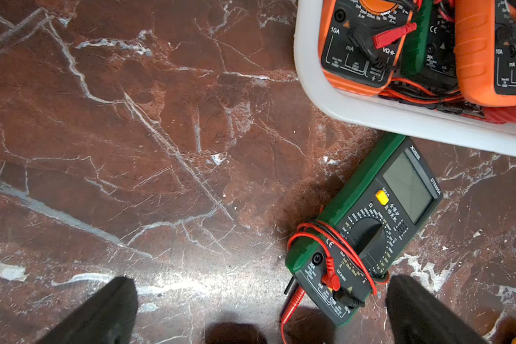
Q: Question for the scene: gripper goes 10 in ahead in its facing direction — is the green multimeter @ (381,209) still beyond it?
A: No
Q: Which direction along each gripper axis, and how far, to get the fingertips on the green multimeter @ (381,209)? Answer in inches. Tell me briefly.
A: Shift 4.4 in right, 3.0 in down and 5.1 in forward.
